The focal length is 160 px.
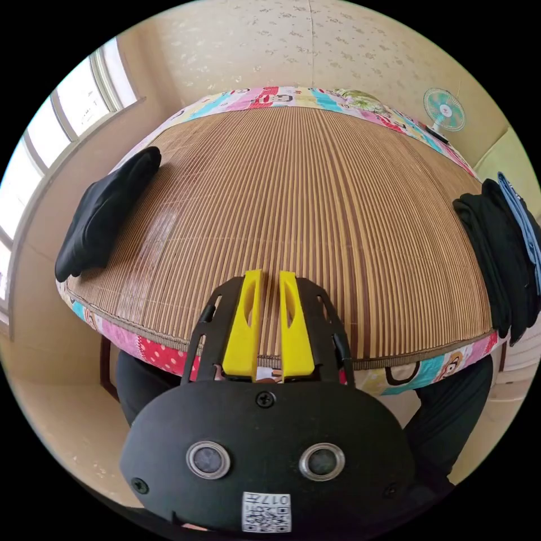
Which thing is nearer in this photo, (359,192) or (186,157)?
(359,192)

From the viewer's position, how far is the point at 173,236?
0.720ft

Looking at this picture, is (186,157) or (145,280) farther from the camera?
(186,157)

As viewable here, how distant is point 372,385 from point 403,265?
0.159 meters

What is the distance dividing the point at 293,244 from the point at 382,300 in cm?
12.9

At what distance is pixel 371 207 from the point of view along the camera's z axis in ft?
0.686

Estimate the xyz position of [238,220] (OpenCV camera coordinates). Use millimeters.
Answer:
(-48, -79, 215)

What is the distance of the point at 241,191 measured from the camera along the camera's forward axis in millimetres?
237

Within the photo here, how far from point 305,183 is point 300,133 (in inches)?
8.98

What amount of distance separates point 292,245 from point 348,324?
11.4cm

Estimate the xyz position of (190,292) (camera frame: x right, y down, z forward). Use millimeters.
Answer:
(-101, 20, 182)

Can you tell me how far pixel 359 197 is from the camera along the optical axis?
0.217 meters

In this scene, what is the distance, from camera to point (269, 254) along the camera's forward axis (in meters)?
0.192

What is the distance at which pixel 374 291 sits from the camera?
16.5 centimetres

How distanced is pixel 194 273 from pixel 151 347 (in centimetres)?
12.0

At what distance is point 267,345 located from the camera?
0.505 ft

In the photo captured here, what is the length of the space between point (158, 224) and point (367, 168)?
42.2cm

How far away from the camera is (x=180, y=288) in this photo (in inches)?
7.26

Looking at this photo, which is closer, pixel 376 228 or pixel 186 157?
pixel 376 228

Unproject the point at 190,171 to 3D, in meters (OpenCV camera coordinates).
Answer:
(-0.185, -0.238, 0.286)

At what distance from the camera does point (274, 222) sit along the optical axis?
0.211 meters
